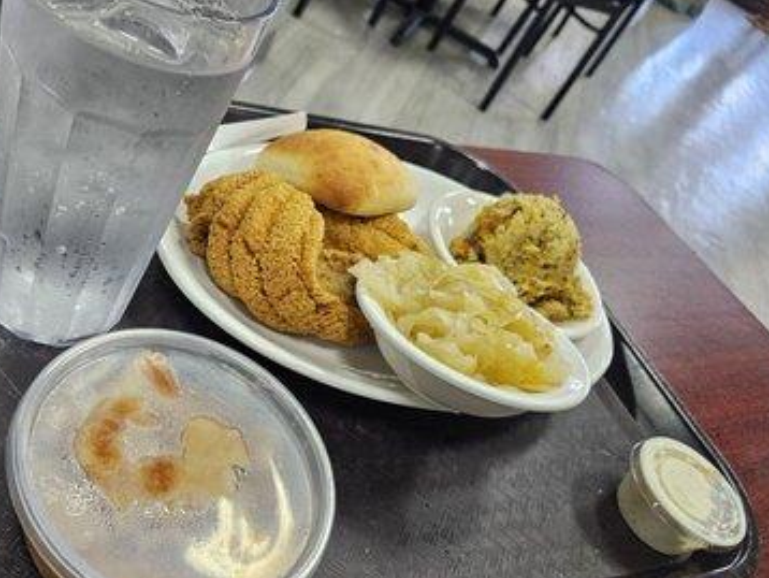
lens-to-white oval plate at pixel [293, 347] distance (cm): 49.8
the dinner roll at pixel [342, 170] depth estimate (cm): 54.3
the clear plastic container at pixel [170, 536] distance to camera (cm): 35.9
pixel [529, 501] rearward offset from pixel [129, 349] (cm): 7.4
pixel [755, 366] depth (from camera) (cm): 69.7
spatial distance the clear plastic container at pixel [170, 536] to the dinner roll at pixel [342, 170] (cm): 25.9
